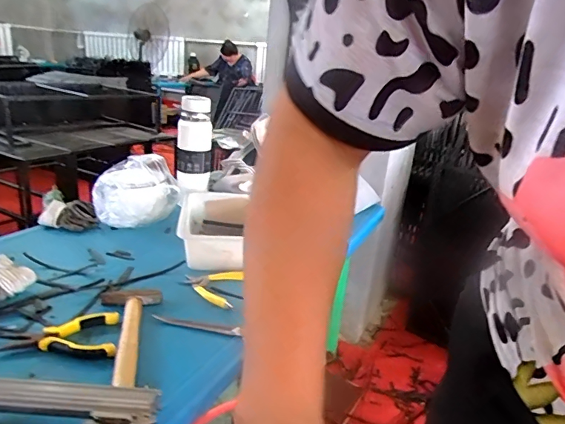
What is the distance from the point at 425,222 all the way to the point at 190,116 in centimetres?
77.2

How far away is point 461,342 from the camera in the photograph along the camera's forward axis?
38.7 cm

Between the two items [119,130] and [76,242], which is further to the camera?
[119,130]

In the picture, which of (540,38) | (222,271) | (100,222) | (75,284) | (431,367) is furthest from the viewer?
(431,367)

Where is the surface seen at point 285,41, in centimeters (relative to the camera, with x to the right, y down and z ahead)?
(1.0, -52.9, 137.6)

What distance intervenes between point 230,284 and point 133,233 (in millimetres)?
305

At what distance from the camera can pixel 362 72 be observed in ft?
0.771

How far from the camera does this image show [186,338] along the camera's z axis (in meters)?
0.630

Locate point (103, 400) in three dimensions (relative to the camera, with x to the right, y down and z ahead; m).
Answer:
(-0.183, 0.193, 0.452)

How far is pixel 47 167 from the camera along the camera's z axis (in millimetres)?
2162

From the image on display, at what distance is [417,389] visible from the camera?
1.311 m

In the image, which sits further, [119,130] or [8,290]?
[119,130]

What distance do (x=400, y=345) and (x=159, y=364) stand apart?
3.593ft

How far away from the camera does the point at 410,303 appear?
1.552m

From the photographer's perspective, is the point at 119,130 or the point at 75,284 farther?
the point at 119,130

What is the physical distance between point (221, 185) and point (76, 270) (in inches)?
17.12

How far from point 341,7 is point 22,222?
6.937ft

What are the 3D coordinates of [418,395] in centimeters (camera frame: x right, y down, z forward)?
(39.3, 53.0, 127.9)

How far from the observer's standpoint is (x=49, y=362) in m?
0.559

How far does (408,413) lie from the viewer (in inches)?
47.47

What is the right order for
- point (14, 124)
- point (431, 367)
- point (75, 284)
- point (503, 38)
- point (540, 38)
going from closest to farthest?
point (540, 38), point (503, 38), point (75, 284), point (431, 367), point (14, 124)

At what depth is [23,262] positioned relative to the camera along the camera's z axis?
2.543 feet

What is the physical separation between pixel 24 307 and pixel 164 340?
0.740ft
